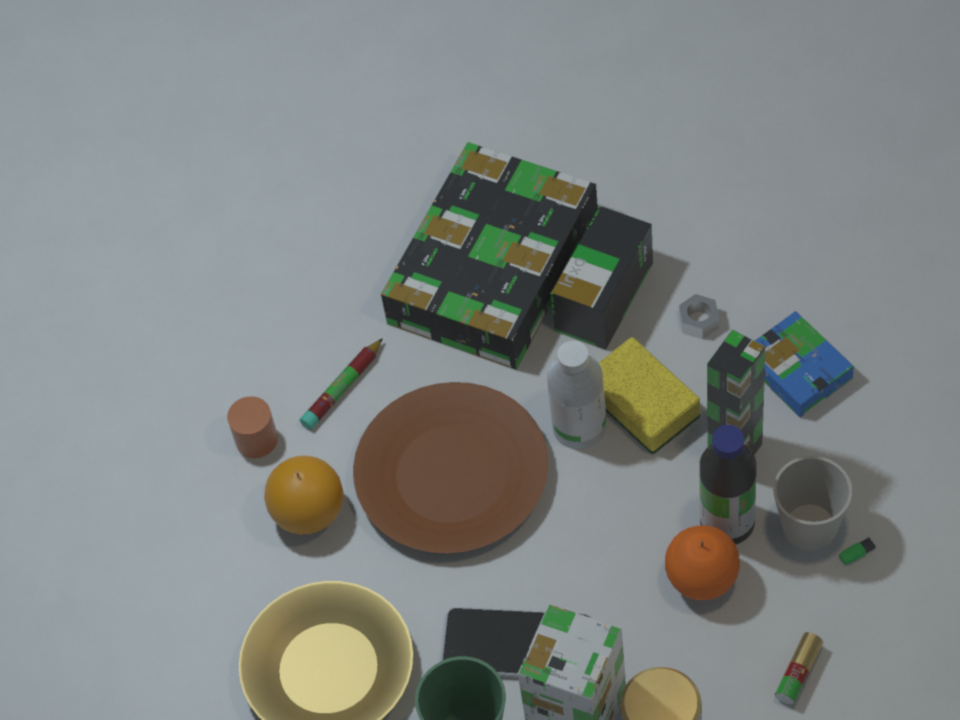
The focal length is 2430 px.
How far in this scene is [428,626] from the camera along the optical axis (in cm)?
238.8

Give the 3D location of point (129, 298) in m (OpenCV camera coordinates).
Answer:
(-0.378, -0.066, 2.625)

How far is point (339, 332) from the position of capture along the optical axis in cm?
257.9

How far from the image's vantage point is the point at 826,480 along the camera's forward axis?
2.383 metres

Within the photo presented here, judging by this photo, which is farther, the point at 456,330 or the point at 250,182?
the point at 250,182

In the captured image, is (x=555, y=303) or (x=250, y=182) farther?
(x=250, y=182)

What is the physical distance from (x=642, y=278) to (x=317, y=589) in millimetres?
489

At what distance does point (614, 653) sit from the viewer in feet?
7.055

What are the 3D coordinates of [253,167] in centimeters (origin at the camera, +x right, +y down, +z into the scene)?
(-25.2, -21.4, 270.5)

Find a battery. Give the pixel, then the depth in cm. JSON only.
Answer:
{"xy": [799, 668], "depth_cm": 230.9}

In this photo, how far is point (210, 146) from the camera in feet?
8.943

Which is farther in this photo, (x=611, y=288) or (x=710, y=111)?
(x=710, y=111)

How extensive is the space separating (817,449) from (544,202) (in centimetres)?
39.3

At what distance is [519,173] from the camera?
259.7cm

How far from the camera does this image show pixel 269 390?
2.548 metres

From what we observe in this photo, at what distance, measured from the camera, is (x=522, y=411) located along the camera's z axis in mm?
2487

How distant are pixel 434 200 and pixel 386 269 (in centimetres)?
9.4

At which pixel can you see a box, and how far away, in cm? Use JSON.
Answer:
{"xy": [802, 364], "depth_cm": 248.1}

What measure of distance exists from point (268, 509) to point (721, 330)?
51.1 centimetres
